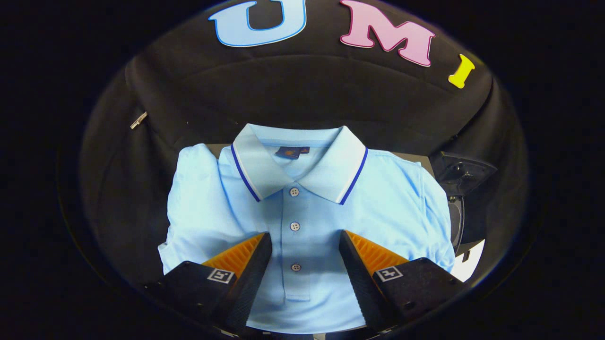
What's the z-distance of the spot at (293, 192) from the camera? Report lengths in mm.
The estimated depth of the spot at (293, 192) from the camera is 146 millimeters.
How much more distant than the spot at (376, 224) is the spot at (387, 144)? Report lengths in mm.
The depth of the spot at (387, 144) exceeds that of the spot at (376, 224) by 584 millimeters.
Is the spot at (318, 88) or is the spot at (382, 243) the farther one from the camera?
For the spot at (318, 88) versus the spot at (382, 243), the deeper object is the spot at (318, 88).
